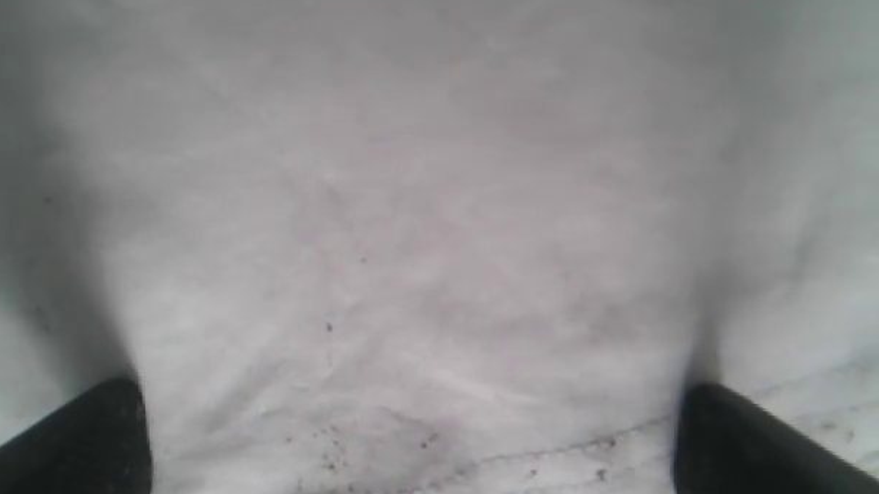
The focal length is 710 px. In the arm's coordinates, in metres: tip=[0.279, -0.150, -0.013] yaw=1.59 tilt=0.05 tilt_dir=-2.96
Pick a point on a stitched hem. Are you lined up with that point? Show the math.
Stitched hem: pixel (429, 490)
Spot straight below the gripper: (408, 426)
Offset right in the image ~ 0.004 m
Offset up in the image ~ -0.010 m
Image right, in the arm's axes = (cos(yaw), sin(yaw)) = (cos(1.59), sin(1.59)) = (-0.019, 1.000)
Image up, in the arm's axes = (-sin(yaw), cos(yaw)) = (-1.000, -0.019)
Move = offset right * image right + offset up * image up = 0.004 * (-0.019, 1.000) + (-0.010) * (-1.000, -0.019) = (0.010, 0.004) m
Target = tip + move = (0.279, -0.150) + (0.010, 0.004) = (0.289, -0.146) m
Length of the move = sqrt(0.010**2 + 0.004**2) = 0.011 m
Lined up (within 0.02 m)? 0.011 < 0.02, so yes
